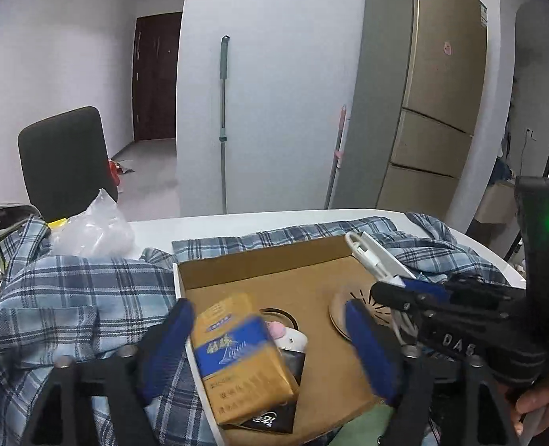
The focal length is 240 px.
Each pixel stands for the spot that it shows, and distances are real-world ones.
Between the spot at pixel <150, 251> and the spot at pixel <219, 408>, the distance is 20.3 centimetres.
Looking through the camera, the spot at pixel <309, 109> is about 122.0 centimetres away.
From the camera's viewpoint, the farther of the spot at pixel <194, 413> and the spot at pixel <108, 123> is the spot at pixel <108, 123>.
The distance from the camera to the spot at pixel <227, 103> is 112.9 centimetres.
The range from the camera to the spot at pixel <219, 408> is 10.9 centimetres.
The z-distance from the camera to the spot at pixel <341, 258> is 32.0 centimetres.
